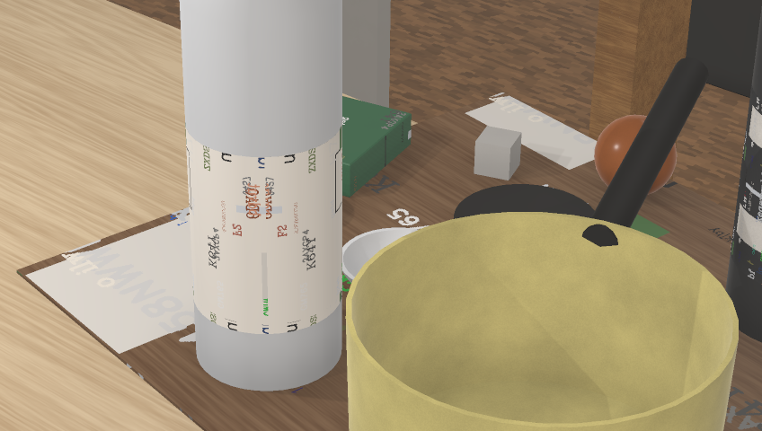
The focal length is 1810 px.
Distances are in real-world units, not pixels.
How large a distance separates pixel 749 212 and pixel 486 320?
0.577 feet

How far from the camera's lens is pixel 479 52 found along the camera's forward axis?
3.696 meters

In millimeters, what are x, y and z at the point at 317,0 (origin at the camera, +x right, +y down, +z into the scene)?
(-33, -113, 952)

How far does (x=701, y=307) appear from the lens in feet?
3.168

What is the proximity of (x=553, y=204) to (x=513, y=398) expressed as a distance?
23.0 centimetres

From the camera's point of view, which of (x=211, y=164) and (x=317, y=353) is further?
(x=317, y=353)

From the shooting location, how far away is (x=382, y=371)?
875 millimetres

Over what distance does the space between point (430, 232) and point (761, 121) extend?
0.211 meters

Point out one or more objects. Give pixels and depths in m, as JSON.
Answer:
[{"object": "pot", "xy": [546, 315], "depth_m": 1.038}]

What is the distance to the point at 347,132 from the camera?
1.282 metres

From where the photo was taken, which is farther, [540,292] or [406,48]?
[406,48]

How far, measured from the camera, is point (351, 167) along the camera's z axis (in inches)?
48.99

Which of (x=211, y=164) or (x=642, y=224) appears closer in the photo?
(x=211, y=164)

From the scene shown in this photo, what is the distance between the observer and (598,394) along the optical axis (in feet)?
3.445

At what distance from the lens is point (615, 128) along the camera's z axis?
1237 mm

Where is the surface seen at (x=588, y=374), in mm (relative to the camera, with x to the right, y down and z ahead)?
(120, 92, 1049)

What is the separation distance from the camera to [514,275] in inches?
40.42

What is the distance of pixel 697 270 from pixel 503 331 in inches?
5.23
